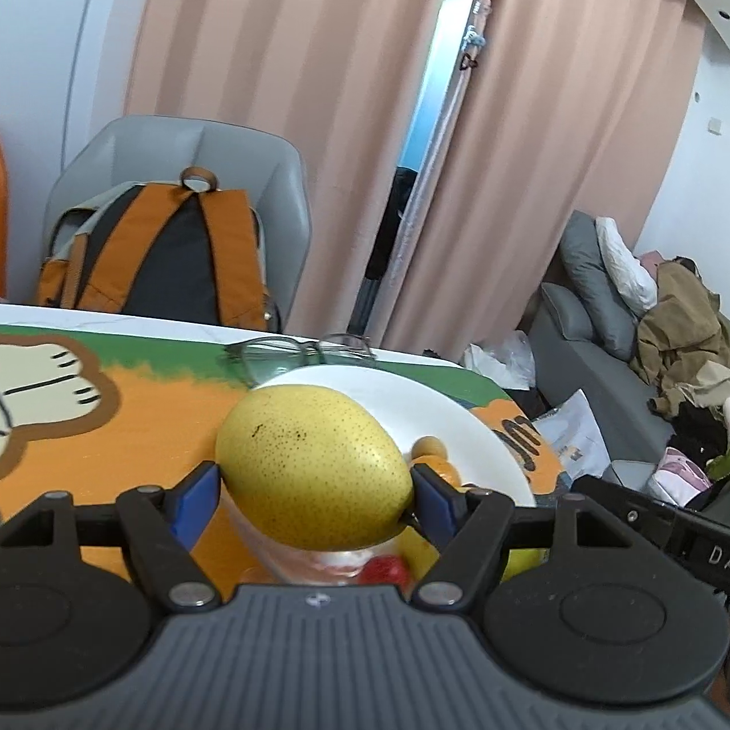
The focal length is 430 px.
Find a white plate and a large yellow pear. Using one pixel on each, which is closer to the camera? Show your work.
White plate: pixel (410, 412), depth ≈ 31.9 cm
Large yellow pear: pixel (309, 466), depth ≈ 12.3 cm
Depths: 12.3 < 31.9
Closer: large yellow pear
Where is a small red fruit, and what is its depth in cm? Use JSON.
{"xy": [385, 568], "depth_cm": 19.8}
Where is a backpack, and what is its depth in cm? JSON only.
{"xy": [150, 250], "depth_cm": 56.5}
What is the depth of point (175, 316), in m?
0.555
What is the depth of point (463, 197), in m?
1.432
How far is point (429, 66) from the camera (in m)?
1.203
